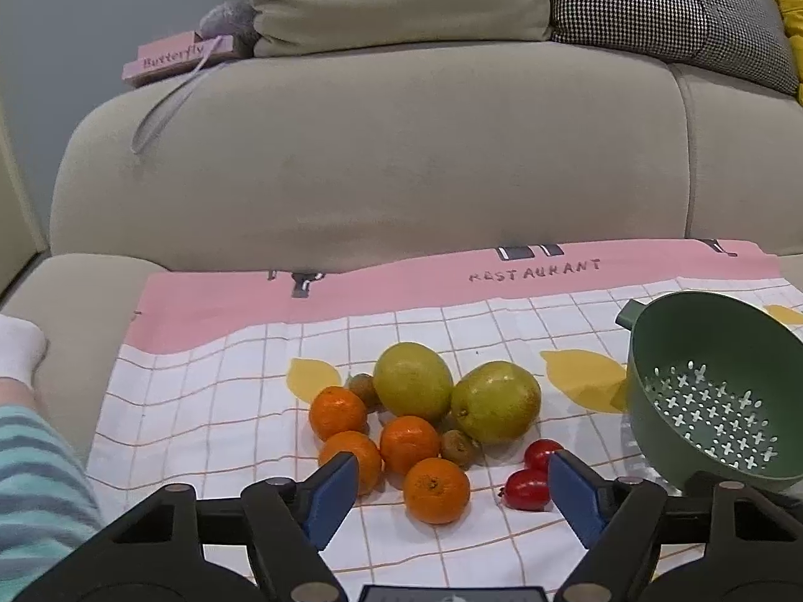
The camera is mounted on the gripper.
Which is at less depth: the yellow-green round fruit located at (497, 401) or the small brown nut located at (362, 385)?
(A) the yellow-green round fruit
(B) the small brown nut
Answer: (A)
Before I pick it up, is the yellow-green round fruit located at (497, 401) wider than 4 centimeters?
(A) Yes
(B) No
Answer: (A)
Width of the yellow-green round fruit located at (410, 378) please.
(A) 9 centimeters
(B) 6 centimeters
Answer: (B)
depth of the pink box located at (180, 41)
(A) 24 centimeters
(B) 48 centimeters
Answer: (B)
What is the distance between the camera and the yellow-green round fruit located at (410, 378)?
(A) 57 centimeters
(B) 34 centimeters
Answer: (B)
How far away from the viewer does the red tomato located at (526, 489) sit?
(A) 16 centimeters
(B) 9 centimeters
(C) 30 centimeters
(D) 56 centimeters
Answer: (C)
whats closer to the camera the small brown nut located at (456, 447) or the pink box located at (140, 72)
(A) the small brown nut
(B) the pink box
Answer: (A)
